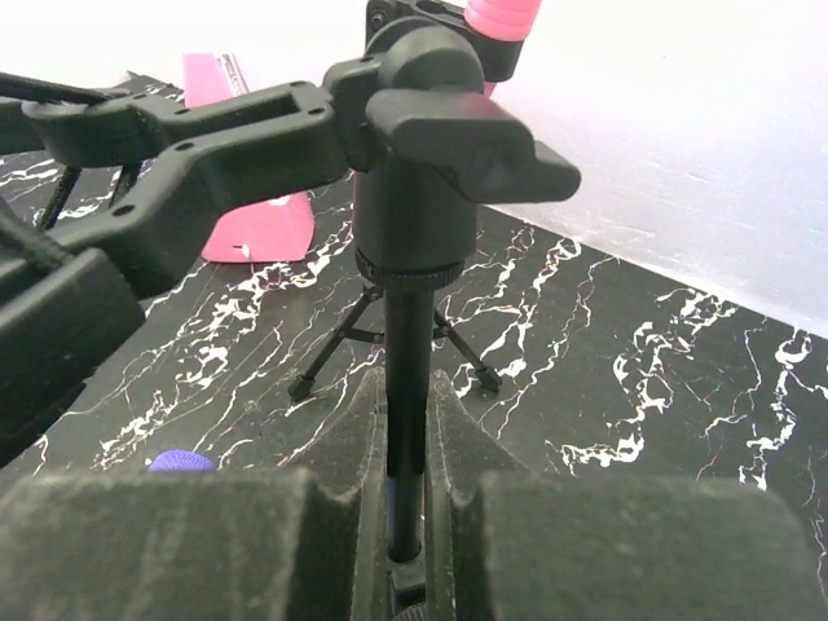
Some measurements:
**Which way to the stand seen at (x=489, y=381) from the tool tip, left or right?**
I'd say right.

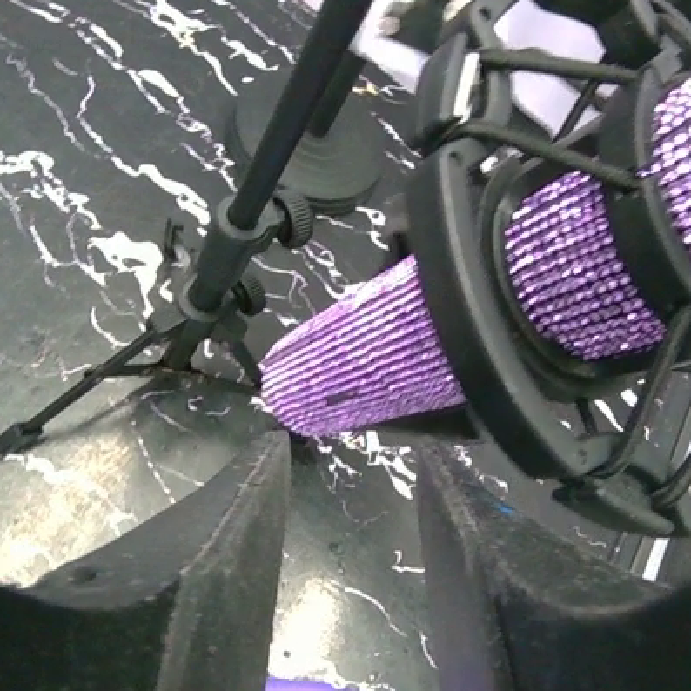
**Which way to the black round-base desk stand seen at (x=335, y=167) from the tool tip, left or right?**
I'd say left.

